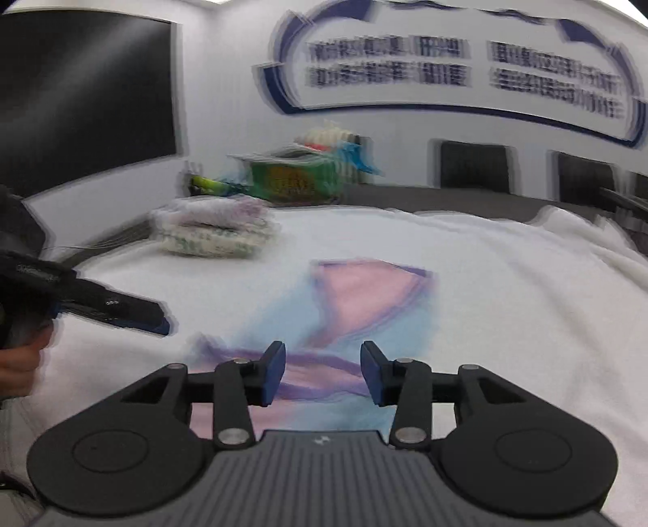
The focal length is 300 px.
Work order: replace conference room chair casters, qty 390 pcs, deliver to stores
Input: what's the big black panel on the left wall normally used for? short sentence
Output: It's a screen normally used for showing presentations or video.
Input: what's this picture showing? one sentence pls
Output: A blurry view across a meeting room, with a white cloth with pink, blue and purple patches spread out in front of a black gripper, packaged items behind it, and a hand at the left near another black device.
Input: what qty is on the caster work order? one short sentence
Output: The work order lists 390 pcs.
Input: Estimate the distance that separates the spot at pixel (303, 245) and the desk @ (506, 308). Report lengths in cm. Don't use digits.
Output: Twenty-eight centimetres
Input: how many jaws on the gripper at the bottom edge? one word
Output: Two
Input: Compared with the spot at pixel (320, 500), is the spot at pixel (352, 359) closer to the camera? Write 1 for yes and 0 for no.
Output: 0
Input: Give the depth of the desk @ (506, 308) relative to the camera. Report lengths in cm. Don't use digits.
Output: Twenty-five centimetres
